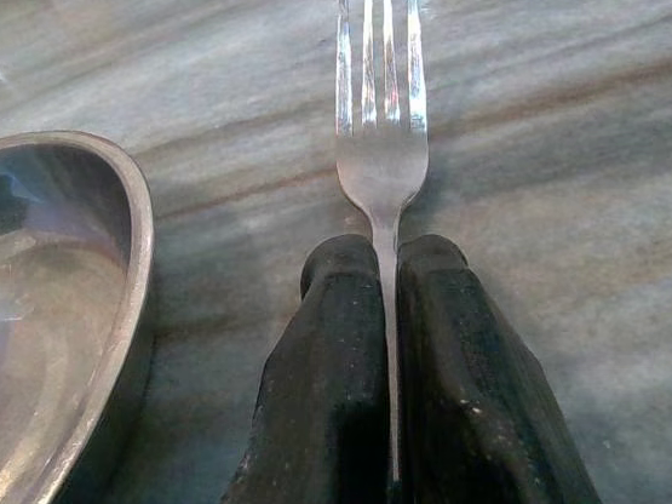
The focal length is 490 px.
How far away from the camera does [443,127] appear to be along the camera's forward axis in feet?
0.466

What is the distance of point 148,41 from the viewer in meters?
0.278

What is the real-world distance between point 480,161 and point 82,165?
0.108m

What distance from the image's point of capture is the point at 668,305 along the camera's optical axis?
0.296 feet

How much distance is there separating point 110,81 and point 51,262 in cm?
14.1

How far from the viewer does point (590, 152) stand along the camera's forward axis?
0.120 m

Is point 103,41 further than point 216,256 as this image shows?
Yes

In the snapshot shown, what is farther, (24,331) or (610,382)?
(24,331)

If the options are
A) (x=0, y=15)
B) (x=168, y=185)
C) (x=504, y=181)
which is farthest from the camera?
(x=0, y=15)

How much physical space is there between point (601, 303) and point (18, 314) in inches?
5.93

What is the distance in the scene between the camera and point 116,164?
0.125 metres

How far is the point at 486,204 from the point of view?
0.391ft

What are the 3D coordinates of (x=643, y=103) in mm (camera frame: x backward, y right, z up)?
(-125, 79, 38)

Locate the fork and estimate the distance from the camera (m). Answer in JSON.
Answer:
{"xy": [383, 167], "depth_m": 0.134}

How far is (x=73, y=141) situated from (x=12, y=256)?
0.047m

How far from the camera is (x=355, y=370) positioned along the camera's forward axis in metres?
0.061

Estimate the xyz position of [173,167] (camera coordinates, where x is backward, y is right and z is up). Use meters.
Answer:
(-0.177, -0.058, 0.030)

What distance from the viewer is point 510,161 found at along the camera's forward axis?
0.126 meters
